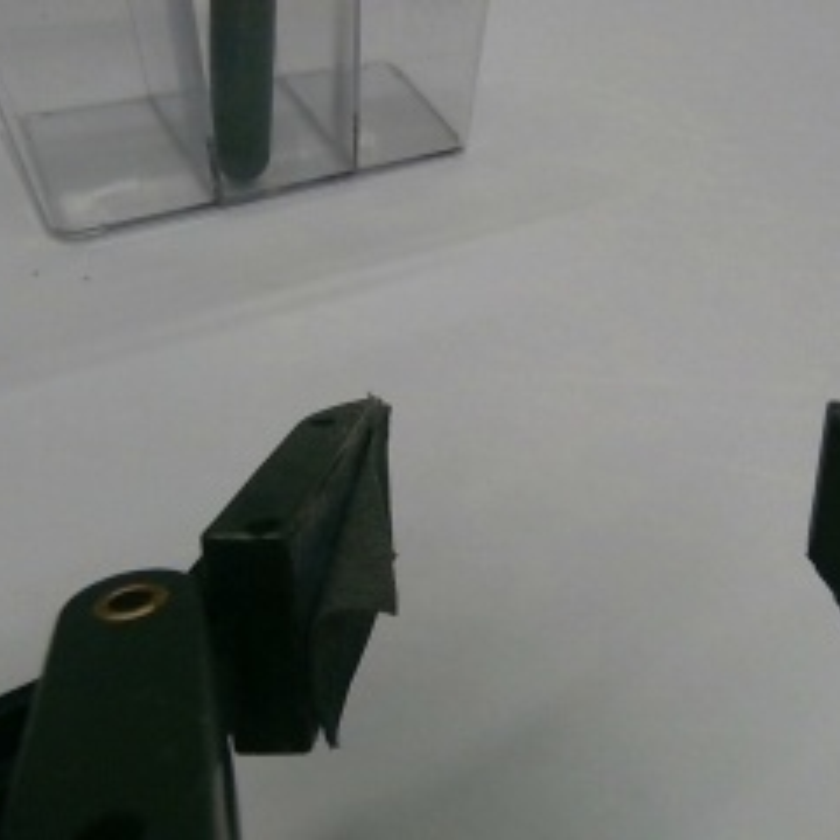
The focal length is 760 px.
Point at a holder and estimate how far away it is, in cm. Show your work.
Position in the image: (180, 110)
Edge pixels: (5, 119), (467, 119)
Apparent size = 467 - 5 = 462 px
True size ~ 12.4 cm
Depth = focal length * true size / apparent size = 760 * 12.4 / 462 = 20.4 cm
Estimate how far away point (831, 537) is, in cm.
9.7
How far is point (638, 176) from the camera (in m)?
0.27
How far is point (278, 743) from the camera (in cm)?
7.3
